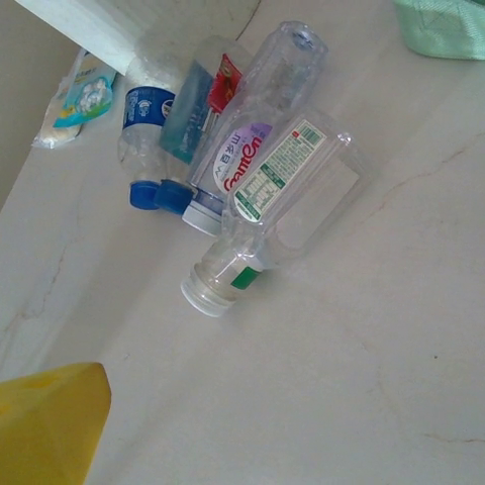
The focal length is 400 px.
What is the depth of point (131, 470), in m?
0.318
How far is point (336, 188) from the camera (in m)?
0.305
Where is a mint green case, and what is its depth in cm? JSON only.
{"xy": [459, 29], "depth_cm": 25.9}
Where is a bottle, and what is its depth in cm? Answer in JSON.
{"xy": [308, 174], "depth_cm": 25.3}
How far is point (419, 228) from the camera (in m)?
0.268
